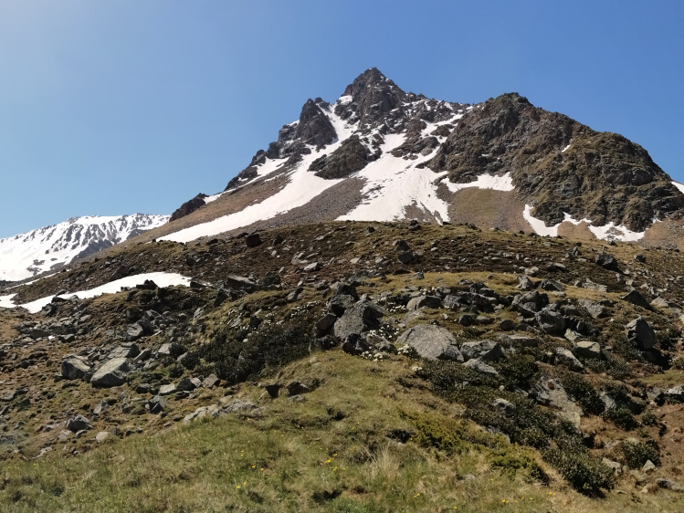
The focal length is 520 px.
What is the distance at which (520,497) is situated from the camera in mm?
12258

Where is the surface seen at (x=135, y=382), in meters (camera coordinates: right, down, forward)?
(-9.85, 5.99, 23.83)

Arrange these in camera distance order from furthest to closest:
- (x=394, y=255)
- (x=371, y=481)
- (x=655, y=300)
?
(x=394, y=255)
(x=655, y=300)
(x=371, y=481)

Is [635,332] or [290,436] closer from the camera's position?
[290,436]

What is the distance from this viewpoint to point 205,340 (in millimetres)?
27397

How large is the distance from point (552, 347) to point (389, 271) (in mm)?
22076

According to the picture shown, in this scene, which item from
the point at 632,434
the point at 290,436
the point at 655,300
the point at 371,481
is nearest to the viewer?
the point at 371,481

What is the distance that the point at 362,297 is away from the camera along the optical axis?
28603mm

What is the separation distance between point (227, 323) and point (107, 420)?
9.60 meters

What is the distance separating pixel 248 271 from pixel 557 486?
4293 centimetres

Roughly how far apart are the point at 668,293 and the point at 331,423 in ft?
121

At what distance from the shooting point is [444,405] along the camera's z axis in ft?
58.0

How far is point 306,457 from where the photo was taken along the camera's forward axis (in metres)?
13.8

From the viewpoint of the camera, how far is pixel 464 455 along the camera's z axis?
1440 centimetres

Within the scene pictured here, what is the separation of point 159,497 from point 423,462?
6.58 meters

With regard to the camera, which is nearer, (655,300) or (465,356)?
(465,356)

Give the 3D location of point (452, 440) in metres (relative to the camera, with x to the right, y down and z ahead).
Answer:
(3.06, 5.27, 15.06)

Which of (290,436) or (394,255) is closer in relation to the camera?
(290,436)

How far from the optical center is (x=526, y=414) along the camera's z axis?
1783cm

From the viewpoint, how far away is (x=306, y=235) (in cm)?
5977

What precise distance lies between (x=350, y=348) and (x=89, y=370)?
14270mm

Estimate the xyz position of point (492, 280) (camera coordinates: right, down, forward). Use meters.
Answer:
(9.62, 1.64, 34.80)

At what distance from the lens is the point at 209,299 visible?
122ft
